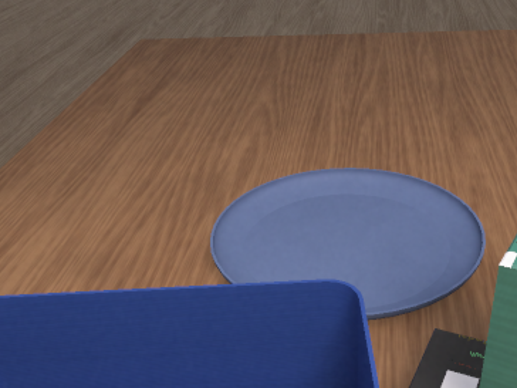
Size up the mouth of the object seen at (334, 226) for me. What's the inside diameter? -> 6.6 in.
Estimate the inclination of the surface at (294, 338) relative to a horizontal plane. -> 90°.
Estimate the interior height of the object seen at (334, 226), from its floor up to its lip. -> 0.5 in.
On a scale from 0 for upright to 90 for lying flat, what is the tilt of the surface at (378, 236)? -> 90°.
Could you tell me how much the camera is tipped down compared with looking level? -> 29°.
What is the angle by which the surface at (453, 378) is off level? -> 0°.
